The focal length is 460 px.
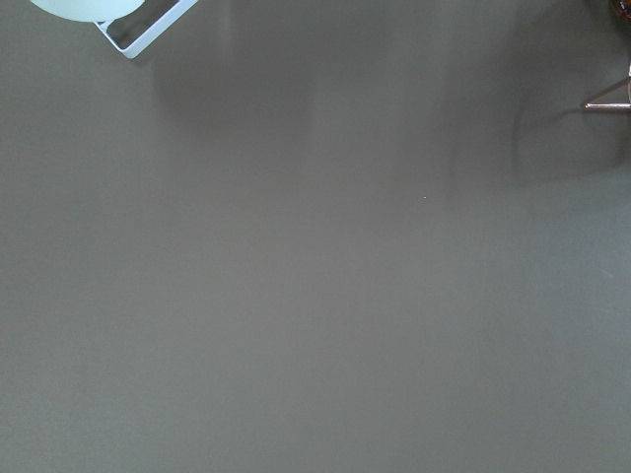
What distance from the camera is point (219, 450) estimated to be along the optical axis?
1.143 feet

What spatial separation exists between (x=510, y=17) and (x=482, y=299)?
8.36 inches

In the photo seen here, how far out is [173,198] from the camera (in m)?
0.346

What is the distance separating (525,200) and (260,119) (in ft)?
0.680

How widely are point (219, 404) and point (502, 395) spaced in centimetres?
21.3

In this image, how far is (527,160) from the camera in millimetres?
343

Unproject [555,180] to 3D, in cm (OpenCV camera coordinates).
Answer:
(17.9, -4.4, 34.2)

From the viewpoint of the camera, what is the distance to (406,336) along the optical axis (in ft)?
1.131

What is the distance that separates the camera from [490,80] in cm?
34.3

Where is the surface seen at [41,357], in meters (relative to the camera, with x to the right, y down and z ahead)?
(-0.209, 0.090, 0.348)

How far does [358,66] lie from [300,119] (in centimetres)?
5.9

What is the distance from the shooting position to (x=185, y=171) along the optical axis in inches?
13.59

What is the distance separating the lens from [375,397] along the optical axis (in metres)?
0.346

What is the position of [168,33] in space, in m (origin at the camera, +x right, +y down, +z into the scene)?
(-0.112, -0.156, 0.346)

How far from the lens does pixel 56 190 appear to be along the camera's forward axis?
1.134 ft

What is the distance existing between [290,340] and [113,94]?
22.9 centimetres

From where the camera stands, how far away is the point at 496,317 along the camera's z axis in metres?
0.343

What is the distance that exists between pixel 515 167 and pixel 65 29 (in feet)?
1.159
